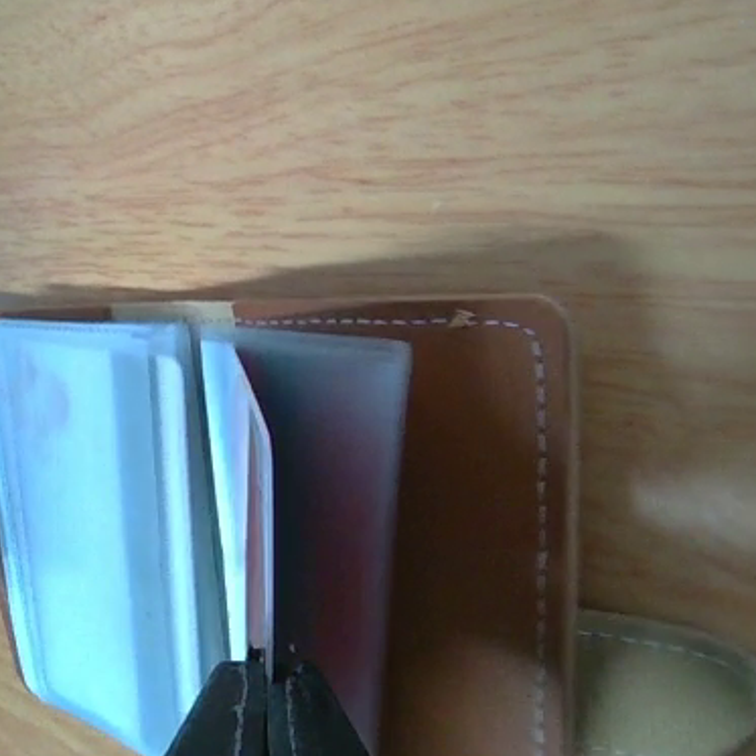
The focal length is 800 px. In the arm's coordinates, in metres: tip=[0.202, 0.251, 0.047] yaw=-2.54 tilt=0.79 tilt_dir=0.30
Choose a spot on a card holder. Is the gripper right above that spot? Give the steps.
Card holder: pixel (507, 679)
Where the gripper would land: (391, 628)
Offset right in the image ≈ 0.017 m
Offset up in the image ≈ -0.002 m
Image right, in the arm's axes = (cos(yaw), sin(yaw)) = (cos(-2.54), sin(-2.54)) = (-0.824, -0.566)
Image up, in the arm's axes = (-sin(yaw), cos(yaw)) = (0.566, -0.824)
Move = offset right * image right + offset up * image up = 0.017 * (-0.824, -0.566) + (-0.002) * (0.566, -0.824) = (-0.015, -0.008) m
New position = tip + move = (0.202, 0.251) + (-0.015, -0.008) = (0.187, 0.243) m
Length of the move = sqrt((-0.015)^2 + (-0.008)^2) = 0.017 m
Lined up (within 0.02 m)? 0.017 < 0.02, so yes
